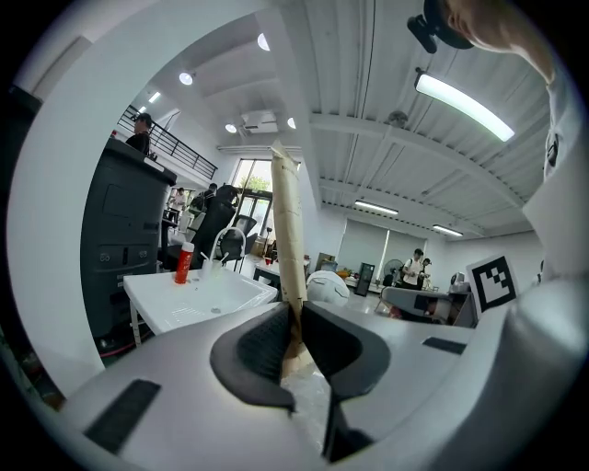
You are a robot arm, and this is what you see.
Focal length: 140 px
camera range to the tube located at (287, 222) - 0.1 meters
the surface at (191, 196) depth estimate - 4.8 meters
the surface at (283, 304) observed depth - 0.1 meters
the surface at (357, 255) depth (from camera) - 4.7 meters
